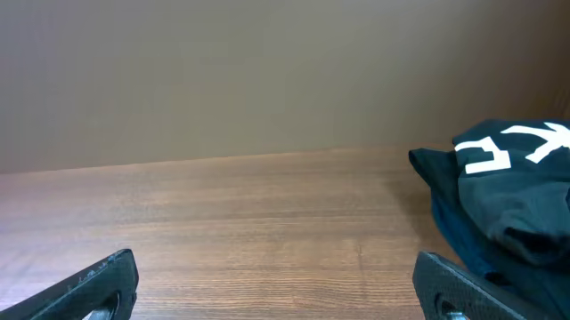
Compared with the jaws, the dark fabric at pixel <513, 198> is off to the right.
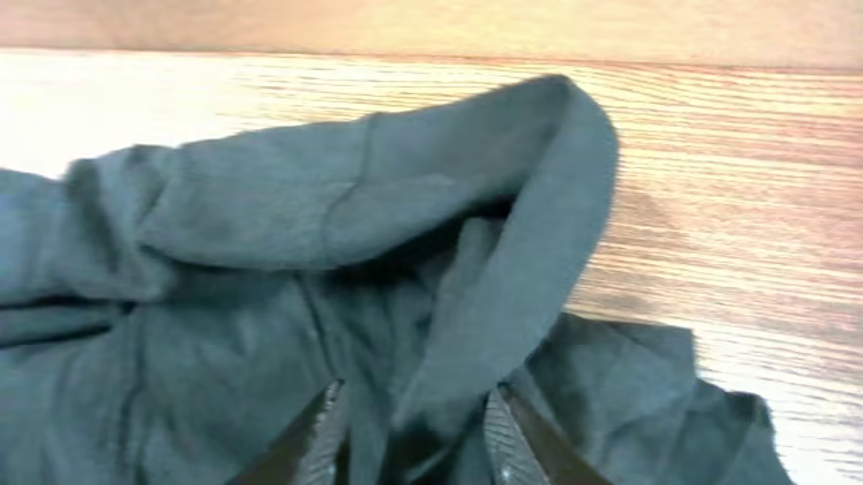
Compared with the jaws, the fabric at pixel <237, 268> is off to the left.
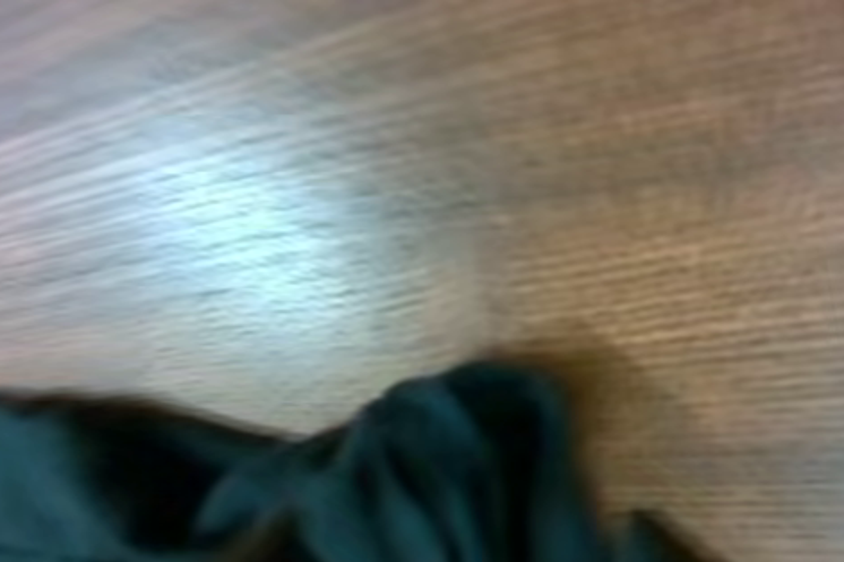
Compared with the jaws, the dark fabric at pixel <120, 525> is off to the left.
